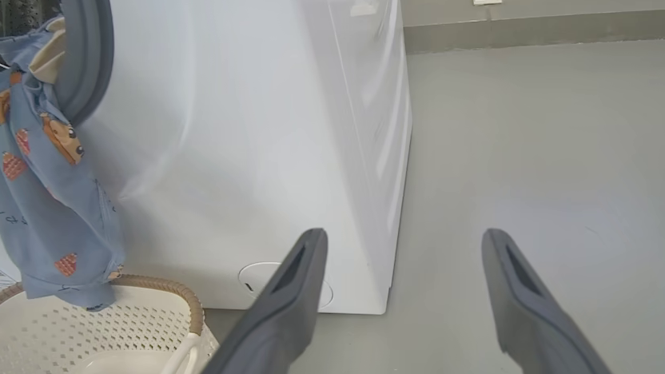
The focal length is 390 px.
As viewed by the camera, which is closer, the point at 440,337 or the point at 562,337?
the point at 562,337

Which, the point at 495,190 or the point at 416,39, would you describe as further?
the point at 416,39

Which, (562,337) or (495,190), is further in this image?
(495,190)

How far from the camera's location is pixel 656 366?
1.165 ft

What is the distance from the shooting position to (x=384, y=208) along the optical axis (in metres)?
0.459

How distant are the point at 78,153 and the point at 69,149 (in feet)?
0.033

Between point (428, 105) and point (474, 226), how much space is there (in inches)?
12.54

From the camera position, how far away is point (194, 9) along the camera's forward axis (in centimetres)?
24.2

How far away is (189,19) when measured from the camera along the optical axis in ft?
0.815

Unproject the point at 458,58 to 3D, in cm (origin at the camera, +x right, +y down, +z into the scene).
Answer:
(29.4, -30.1, 88.2)

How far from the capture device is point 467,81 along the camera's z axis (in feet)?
2.636

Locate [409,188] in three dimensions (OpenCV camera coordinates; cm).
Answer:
(12.4, 0.4, 62.0)

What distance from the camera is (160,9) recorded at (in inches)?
10.36

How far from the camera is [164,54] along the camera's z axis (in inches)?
11.30

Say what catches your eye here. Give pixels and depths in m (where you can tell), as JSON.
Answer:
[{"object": "washing machine", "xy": [241, 90], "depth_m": 0.274}, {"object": "round service cap", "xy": [257, 278]}, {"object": "basket", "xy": [40, 344], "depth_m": 0.511}]

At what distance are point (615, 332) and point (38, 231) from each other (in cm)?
57.5

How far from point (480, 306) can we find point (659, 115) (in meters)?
0.493

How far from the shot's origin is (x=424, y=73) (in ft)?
2.847
